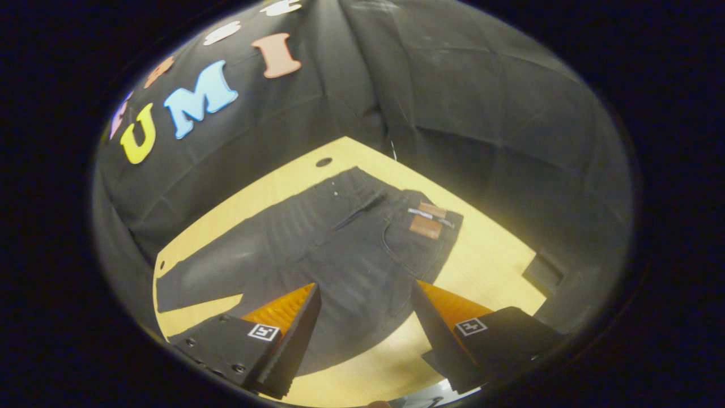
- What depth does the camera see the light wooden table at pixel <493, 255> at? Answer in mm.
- ~211 mm
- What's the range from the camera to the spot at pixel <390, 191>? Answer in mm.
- ~328 mm
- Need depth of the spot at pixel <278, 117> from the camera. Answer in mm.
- ~605 mm
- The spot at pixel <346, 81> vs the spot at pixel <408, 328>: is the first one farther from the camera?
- Yes
